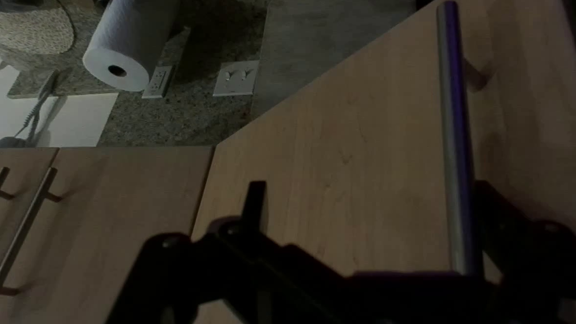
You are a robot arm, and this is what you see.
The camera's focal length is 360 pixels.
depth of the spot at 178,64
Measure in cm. 106.6 cm
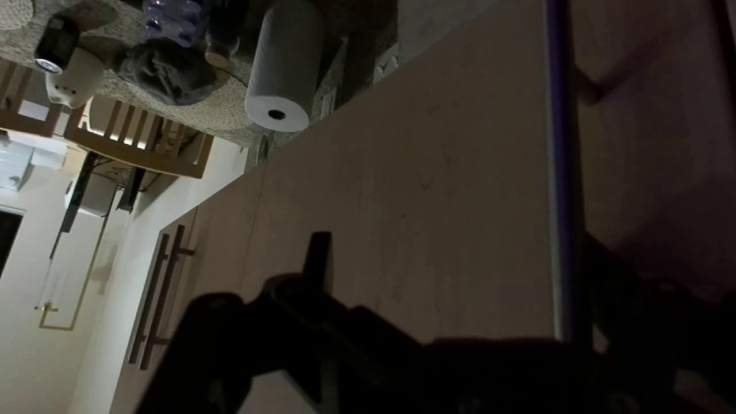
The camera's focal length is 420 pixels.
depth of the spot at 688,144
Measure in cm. 14.8 cm
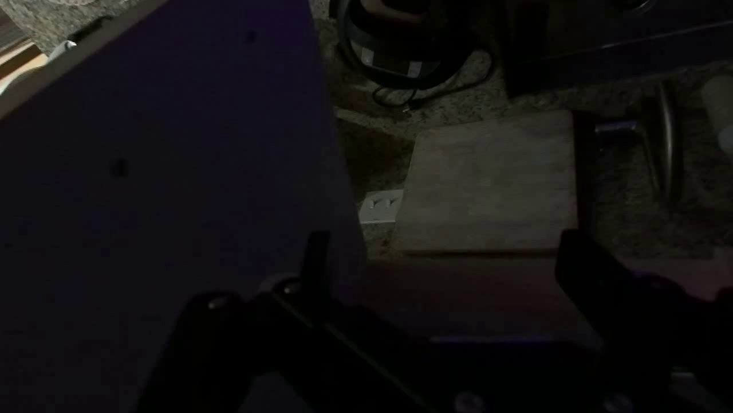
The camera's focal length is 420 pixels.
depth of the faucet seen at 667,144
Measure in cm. 63.2 cm
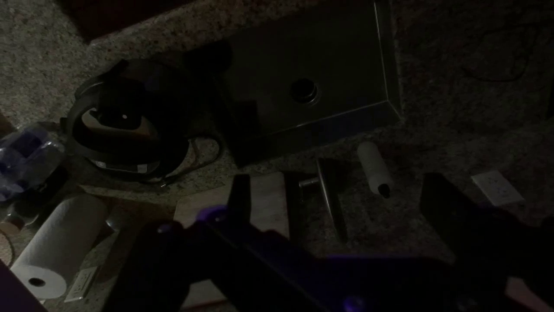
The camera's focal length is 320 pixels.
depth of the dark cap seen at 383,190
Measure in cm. 84.7 cm
